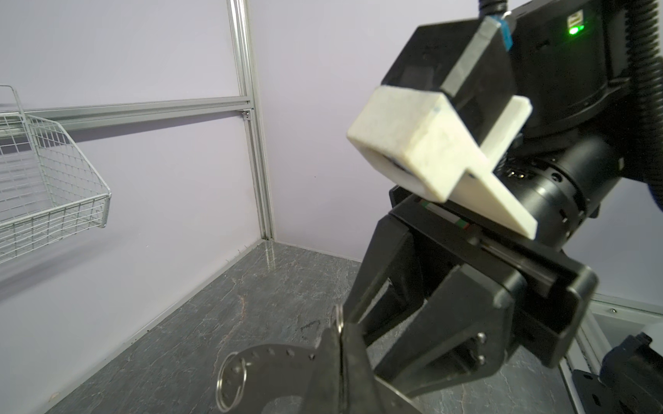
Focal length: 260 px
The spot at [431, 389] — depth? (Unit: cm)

12 cm

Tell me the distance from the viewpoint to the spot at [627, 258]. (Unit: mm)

522 mm

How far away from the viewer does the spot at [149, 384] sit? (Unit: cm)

43 cm

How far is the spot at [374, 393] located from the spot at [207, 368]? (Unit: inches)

19 in

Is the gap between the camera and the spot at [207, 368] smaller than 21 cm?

no

